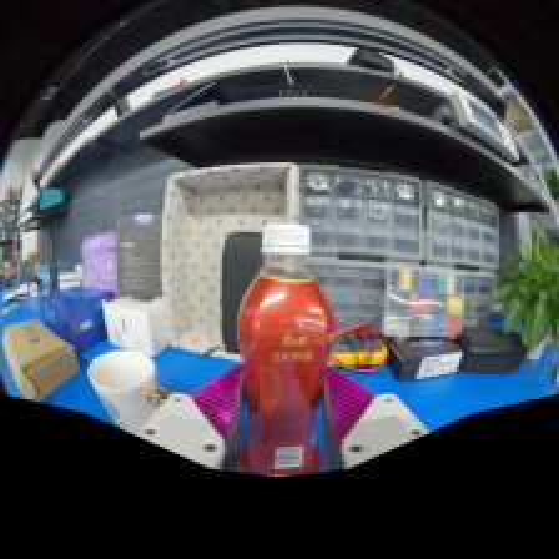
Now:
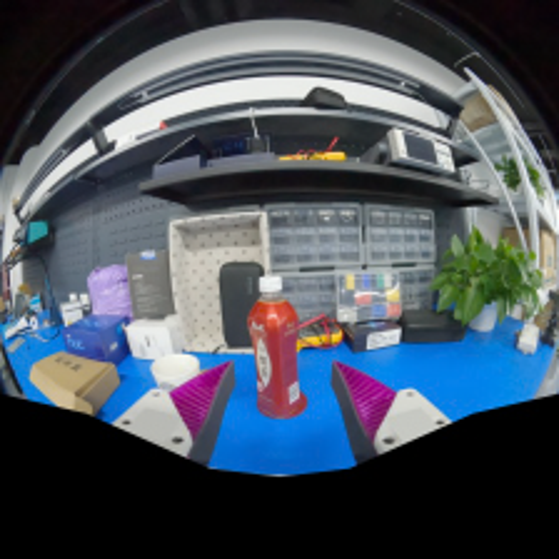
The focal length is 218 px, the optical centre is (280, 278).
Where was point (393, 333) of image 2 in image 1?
[452, 357]
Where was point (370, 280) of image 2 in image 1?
[430, 281]
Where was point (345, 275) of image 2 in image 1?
[400, 270]
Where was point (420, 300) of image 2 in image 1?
[478, 316]
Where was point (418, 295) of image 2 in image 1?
[476, 309]
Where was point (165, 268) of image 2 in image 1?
[162, 236]
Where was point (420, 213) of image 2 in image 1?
[485, 205]
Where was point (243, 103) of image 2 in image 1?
[279, 69]
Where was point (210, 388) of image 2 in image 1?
on the gripper
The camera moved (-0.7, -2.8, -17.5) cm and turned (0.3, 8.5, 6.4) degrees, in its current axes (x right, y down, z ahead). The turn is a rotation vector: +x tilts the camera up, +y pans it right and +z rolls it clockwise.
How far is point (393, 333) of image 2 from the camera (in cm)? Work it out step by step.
In image 1: (452, 357)
Lens distortion: too large to triangulate
Depth ≈ 50.2 cm
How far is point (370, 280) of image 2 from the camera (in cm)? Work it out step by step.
In image 1: (430, 281)
Lens distortion: too large to triangulate
Depth ≈ 57.9 cm
